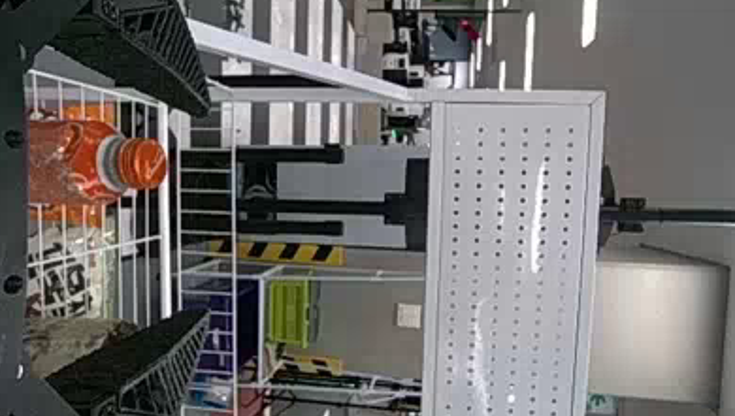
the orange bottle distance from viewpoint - 0.28 meters.
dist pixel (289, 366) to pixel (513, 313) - 2.02 meters.
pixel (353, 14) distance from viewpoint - 6.14 meters.
